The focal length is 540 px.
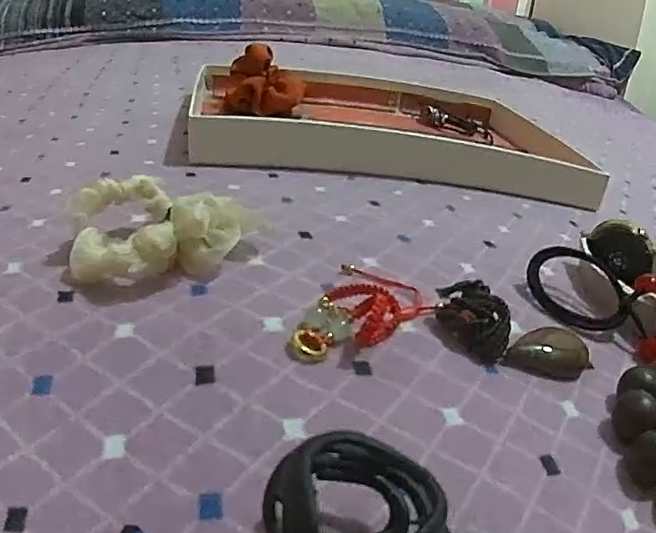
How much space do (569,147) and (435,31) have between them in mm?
869

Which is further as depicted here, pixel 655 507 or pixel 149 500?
pixel 655 507

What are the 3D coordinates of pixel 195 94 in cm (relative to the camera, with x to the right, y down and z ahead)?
(-9.8, -13.7, 40.0)

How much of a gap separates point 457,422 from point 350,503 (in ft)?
0.171

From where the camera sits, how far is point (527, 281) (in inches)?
10.00

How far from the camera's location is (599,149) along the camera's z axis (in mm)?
673

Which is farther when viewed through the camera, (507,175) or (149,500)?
(507,175)

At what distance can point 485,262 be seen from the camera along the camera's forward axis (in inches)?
10.88

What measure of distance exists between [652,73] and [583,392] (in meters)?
1.642

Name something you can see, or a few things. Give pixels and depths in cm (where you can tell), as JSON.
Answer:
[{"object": "cream scrunchie", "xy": [148, 235], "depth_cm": 19.7}, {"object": "striped pillow", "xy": [104, 10], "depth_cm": 97.8}, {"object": "black hair tie", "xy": [351, 508]}, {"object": "white tray", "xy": [395, 151], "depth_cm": 36.9}, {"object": "orange scrunchie", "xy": [267, 80], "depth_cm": 47.4}]

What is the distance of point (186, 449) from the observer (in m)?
0.139

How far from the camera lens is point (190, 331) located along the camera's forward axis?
18.5cm

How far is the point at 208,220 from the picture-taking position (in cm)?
21.5

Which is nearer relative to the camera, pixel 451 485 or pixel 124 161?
pixel 451 485

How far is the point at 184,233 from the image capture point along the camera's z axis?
208mm

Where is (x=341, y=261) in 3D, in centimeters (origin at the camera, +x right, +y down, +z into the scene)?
(0.6, -0.2, 24.8)

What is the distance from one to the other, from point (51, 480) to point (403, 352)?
0.415 feet

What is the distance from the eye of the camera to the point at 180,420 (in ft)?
0.485
